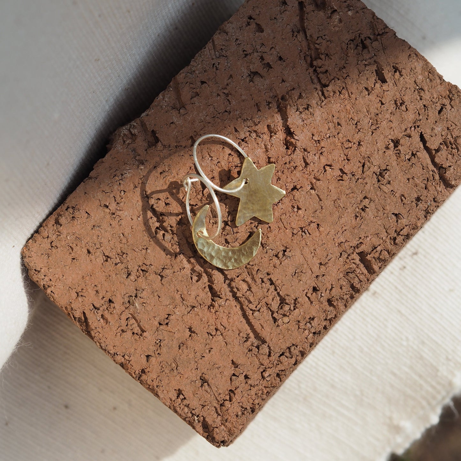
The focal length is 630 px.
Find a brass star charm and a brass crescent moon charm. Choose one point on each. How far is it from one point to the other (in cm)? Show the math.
Brass star charm: at (256, 192), depth ≈ 23.5 cm
Brass crescent moon charm: at (222, 251), depth ≈ 23.4 cm
Difference across the image ≈ 2.5 cm
Depth difference = 23.5 − 23.4 = 0.1 cm
Distance = √(difference across the image² + depth difference²) = √(2.5² + 0.1²) = 2.5 cm
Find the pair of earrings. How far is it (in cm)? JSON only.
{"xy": [248, 207], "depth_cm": 23.6}
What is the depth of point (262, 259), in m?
0.24
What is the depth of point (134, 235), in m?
0.23
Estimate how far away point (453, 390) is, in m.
0.34
